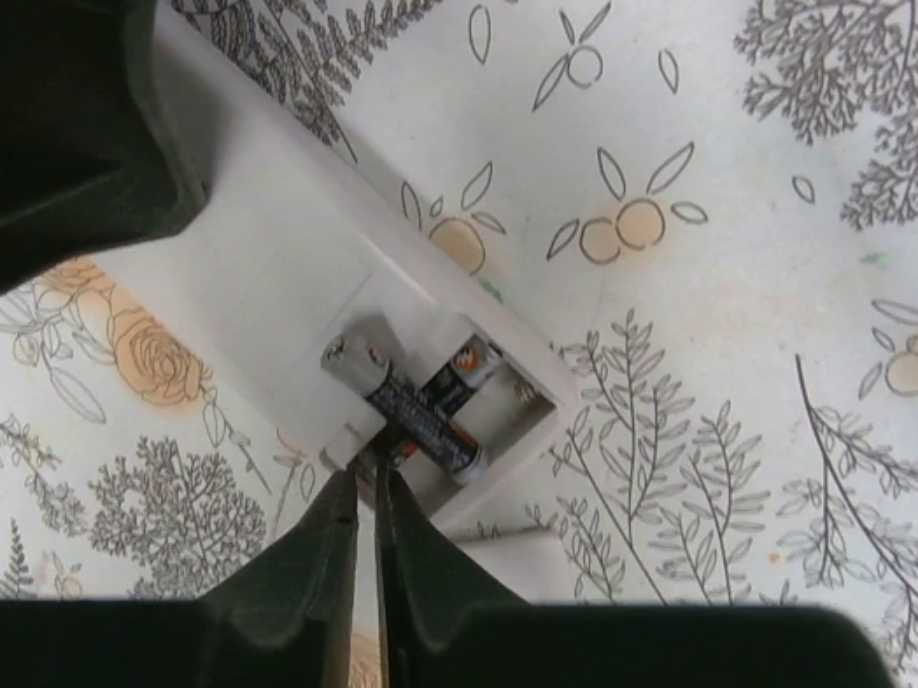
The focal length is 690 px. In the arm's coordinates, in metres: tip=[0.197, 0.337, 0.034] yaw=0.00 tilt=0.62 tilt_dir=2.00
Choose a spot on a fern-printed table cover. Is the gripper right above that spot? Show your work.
Fern-printed table cover: at (673, 161)
Where the gripper would land: (390, 449)
Offset right in the image ≈ 0.055 m
Offset up in the image ≈ 0.066 m
Image right, in the arm's axes = (cos(yaw), sin(yaw)) = (cos(0.00), sin(0.00)) = (1.000, 0.000)
Image up, in the arm's axes = (-sin(yaw), cos(yaw)) = (0.000, 1.000)
Move = offset right × image right + offset up × image up = 0.055 × (1.000, 0.000) + 0.066 × (0.000, 1.000) = (0.055, 0.066) m
New position = tip + move = (0.197, 0.337) + (0.055, 0.066) = (0.252, 0.403) m
Length of the move = √(0.055² + 0.066²) = 0.086 m
Lined up (within 0.02 m)? 0.086 ≥ 0.02, so no
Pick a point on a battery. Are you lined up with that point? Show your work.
Battery: at (354, 361)
Where the gripper would land: (390, 449)
Offset right in the image ≈ -0.001 m
Offset up in the image ≈ 0.029 m
Image right, in the arm's axes = (cos(yaw), sin(yaw)) = (cos(0.00), sin(0.00)) = (1.000, 0.000)
Image up, in the arm's axes = (-sin(yaw), cos(yaw)) = (0.000, 1.000)
Move = offset right × image right + offset up × image up = -0.001 × (1.000, 0.000) + 0.029 × (0.000, 1.000) = (-0.001, 0.029) m
New position = tip + move = (0.197, 0.337) + (-0.001, 0.029) = (0.196, 0.366) m
Length of the move = √((-0.001)² + 0.029²) = 0.029 m
Lined up (within 0.02 m)? 0.029 ≥ 0.02, so no
